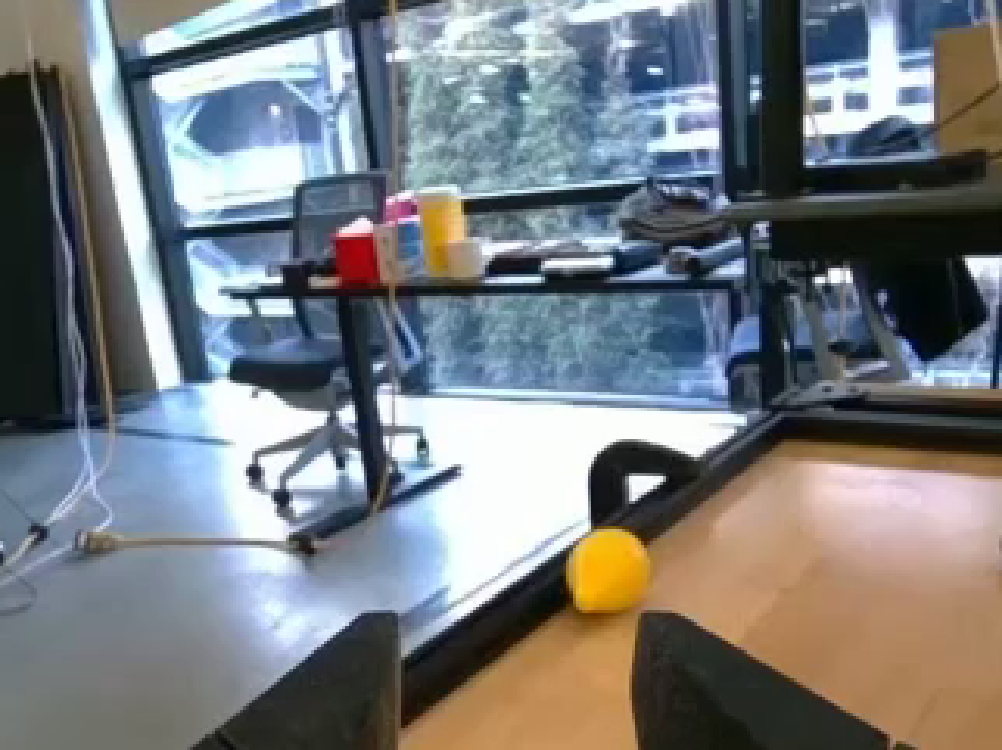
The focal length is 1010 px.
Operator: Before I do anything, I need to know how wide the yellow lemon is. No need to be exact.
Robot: 4 cm
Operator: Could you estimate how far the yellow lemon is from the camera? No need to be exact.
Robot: 52 cm
